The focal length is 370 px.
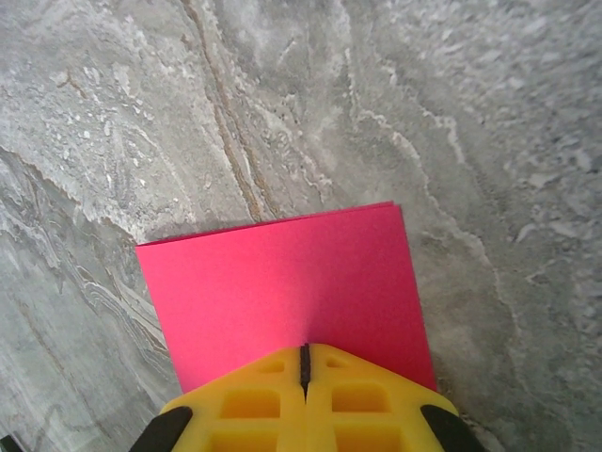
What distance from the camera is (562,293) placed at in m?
0.058

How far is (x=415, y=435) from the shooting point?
0.056 m

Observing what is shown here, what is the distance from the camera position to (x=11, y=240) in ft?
0.739

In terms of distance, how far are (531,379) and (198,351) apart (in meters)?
0.094

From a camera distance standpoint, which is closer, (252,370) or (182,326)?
(252,370)

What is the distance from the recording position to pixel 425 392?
67 millimetres

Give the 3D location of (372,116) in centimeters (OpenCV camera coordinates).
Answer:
(1.3, -2.1, 6.9)

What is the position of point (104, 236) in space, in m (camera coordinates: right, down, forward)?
(-0.080, 0.004, 0.148)

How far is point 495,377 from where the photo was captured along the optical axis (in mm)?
68

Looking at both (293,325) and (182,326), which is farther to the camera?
(182,326)

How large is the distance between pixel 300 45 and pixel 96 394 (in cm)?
21.8

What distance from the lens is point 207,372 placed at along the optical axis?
0.393ft

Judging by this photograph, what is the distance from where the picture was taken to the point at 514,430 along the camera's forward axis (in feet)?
0.224

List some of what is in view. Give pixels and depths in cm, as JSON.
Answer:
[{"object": "sheet", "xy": [282, 292], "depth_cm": 9.1}]

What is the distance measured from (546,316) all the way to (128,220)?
12.8 centimetres

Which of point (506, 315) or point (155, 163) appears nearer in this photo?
point (506, 315)

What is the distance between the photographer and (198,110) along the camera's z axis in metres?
0.097

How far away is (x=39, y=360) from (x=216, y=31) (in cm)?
27.9
